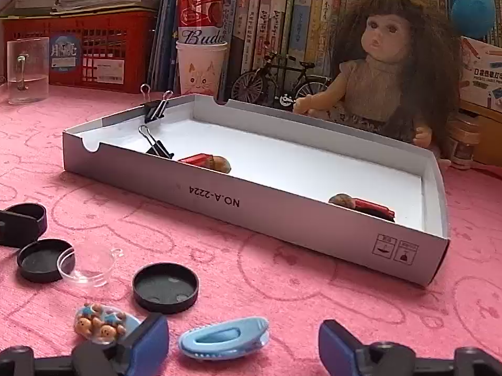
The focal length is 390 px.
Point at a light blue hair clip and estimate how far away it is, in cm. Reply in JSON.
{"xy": [230, 340], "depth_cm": 16.4}
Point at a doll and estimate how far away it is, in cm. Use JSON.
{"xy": [396, 61], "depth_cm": 43.5}
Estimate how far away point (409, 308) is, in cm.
21.2
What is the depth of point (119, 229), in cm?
24.5
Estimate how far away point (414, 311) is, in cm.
21.1
